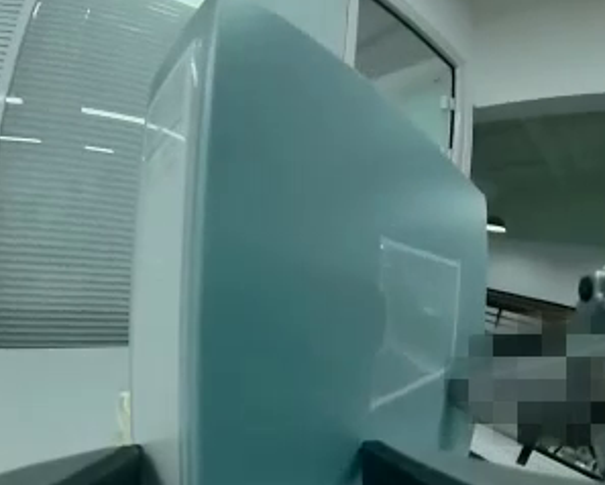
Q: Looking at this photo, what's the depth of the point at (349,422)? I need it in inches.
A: roughly 3.2 in
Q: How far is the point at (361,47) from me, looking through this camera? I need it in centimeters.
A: roughly 135.4 cm
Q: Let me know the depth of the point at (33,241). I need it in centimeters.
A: roughly 61.2 cm
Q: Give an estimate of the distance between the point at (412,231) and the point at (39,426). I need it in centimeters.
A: roughly 47.9 cm
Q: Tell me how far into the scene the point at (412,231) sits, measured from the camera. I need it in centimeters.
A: roughly 10.8 cm
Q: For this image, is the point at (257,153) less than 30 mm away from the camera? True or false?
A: false
